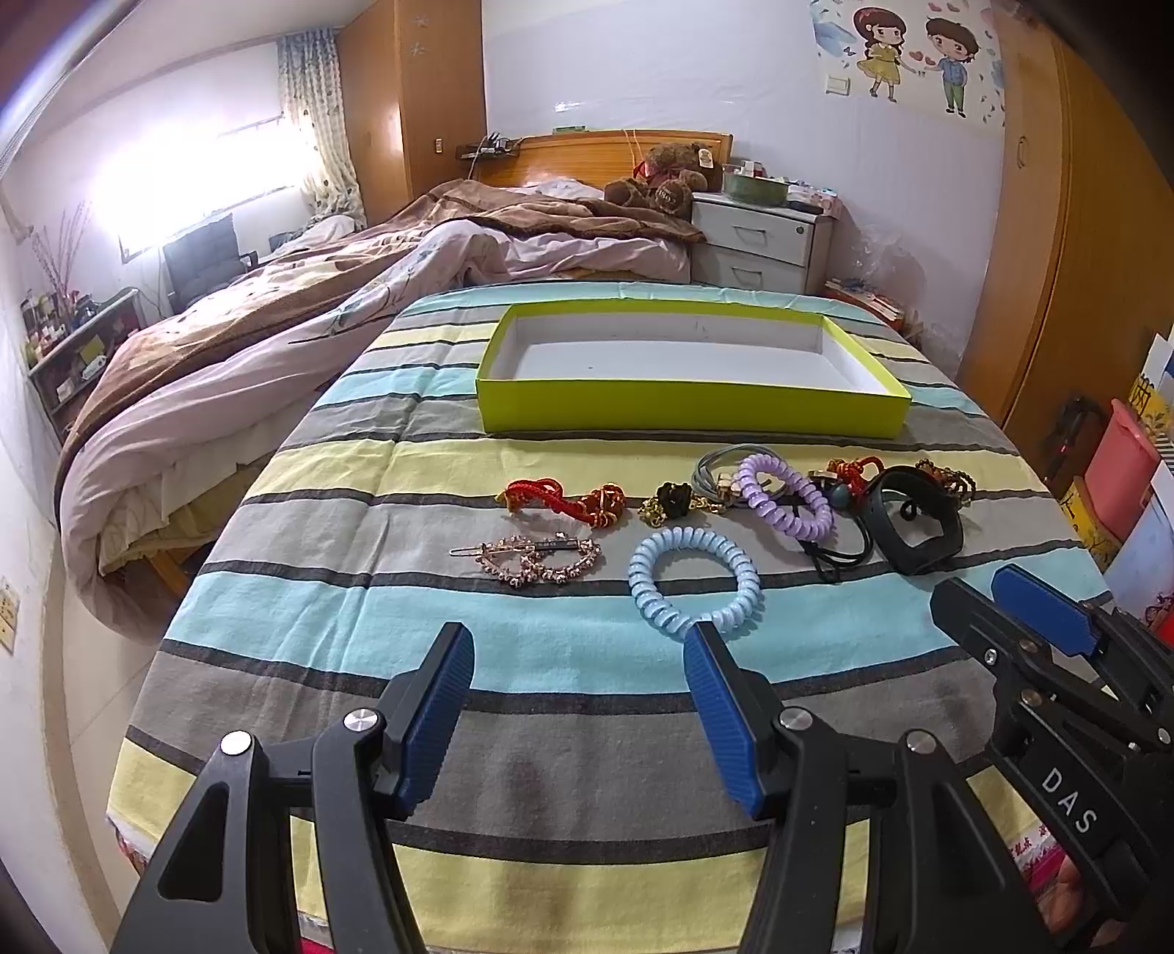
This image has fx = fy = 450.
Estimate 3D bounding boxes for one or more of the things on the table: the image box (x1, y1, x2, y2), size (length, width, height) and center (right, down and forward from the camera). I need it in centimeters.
1. red braided bracelet: [495, 478, 626, 528]; [5.5, 1.8, 1.5]; [-1.1, 1.1, 20.0] cm

